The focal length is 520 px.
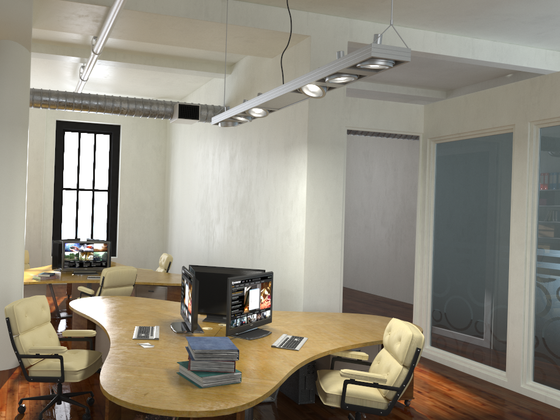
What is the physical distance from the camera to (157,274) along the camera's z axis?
8784 mm

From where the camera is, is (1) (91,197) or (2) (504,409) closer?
(2) (504,409)

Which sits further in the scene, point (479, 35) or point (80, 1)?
point (479, 35)

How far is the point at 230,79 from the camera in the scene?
30.1 ft

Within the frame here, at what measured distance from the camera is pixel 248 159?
839cm

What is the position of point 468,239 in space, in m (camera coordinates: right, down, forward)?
(2.28, 0.37, 7.00)

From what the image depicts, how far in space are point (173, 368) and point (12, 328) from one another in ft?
5.21

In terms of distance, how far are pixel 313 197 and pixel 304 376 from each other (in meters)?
2.40

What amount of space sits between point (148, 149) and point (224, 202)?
4.38m

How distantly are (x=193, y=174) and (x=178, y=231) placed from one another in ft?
5.16

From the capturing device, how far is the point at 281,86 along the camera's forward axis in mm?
4557

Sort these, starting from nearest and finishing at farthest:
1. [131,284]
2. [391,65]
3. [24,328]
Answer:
[391,65]
[24,328]
[131,284]

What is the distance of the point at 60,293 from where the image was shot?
10.5m

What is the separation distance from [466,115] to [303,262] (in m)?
2.70

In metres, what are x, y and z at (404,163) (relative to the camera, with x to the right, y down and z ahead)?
(2.71, -1.05, 12.36)

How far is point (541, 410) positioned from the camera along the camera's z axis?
573 centimetres

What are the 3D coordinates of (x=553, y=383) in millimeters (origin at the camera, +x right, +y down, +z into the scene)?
(2758, 1786, 6008)

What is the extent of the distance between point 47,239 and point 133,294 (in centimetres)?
267

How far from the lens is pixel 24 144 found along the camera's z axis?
5539mm

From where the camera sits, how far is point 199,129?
34.8 ft

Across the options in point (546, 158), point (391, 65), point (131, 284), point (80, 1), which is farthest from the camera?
point (131, 284)

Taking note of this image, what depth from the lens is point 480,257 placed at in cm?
684

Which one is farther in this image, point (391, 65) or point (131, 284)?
point (131, 284)
